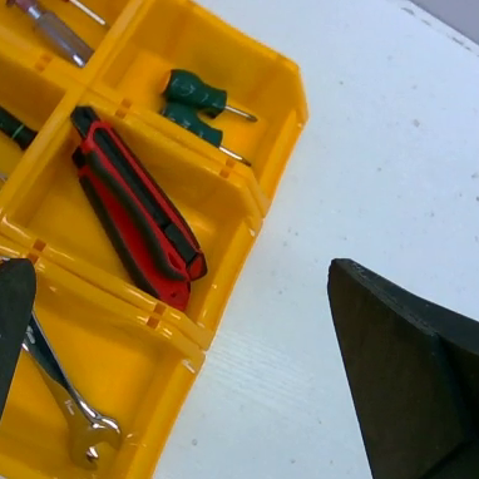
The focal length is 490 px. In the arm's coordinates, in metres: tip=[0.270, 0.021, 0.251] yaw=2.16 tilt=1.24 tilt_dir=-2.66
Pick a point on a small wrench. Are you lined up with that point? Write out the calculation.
Small wrench: pixel (90, 428)
Where the gripper would land if lowered straight down: (96, 339)
Error right in the image ~ -0.001 m
Error up in the image ~ -0.063 m
Image right, in the arm's axes = (cos(yaw), sin(yaw)) = (cos(2.16), sin(2.16)) = (-0.556, 0.831)
Image up, in the arm's axes = (-sin(yaw), cos(yaw)) = (-0.831, -0.556)
Move = error right * image right + error up * image up = -0.001 * (-0.556, 0.831) + (-0.063) * (-0.831, -0.556) = (0.053, 0.034) m
Target = tip + move = (0.270, 0.021) + (0.053, 0.034) = (0.323, 0.055) m
Length of the move = sqrt(0.053**2 + 0.034**2) = 0.063 m
Lined up (within 0.02 m)? 0.063 >= 0.02, so no
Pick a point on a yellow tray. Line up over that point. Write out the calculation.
Yellow tray: pixel (133, 351)
Where the gripper would land if lowered straight down: (96, 339)
Error right in the image ~ 0.029 m
Error up in the image ~ -0.009 m
Image right, in the arm's axes = (cos(yaw), sin(yaw)) = (cos(2.16), sin(2.16)) = (-0.556, 0.831)
Image up, in the arm's axes = (-sin(yaw), cos(yaw)) = (-0.831, -0.556)
Move = error right * image right + error up * image up = 0.029 * (-0.556, 0.831) + (-0.009) * (-0.831, -0.556) = (-0.009, 0.029) m
Target = tip + move = (0.270, 0.021) + (-0.009, 0.029) = (0.261, 0.050) m
Length of the move = sqrt((-0.009)**2 + 0.029**2) = 0.030 m
Lined up already (within 0.02 m)? 0.030 >= 0.02, so no
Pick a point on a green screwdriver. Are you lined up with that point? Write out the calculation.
Green screwdriver: pixel (183, 88)
Where the gripper would land if lowered straight down: (96, 339)
Error right in the image ~ 0.057 m
Error up in the image ~ 0.210 m
Image right, in the arm's axes = (cos(yaw), sin(yaw)) = (cos(2.16), sin(2.16)) = (-0.556, 0.831)
Image up, in the arm's axes = (-sin(yaw), cos(yaw)) = (-0.831, -0.556)
Move = error right * image right + error up * image up = 0.057 * (-0.556, 0.831) + 0.210 * (-0.831, -0.556) = (-0.206, -0.069) m
Target = tip + move = (0.270, 0.021) + (-0.206, -0.069) = (0.064, -0.048) m
Length of the move = sqrt((-0.206)**2 + (-0.069)**2) = 0.217 m
Lined up (within 0.02 m)? 0.217 >= 0.02, so no
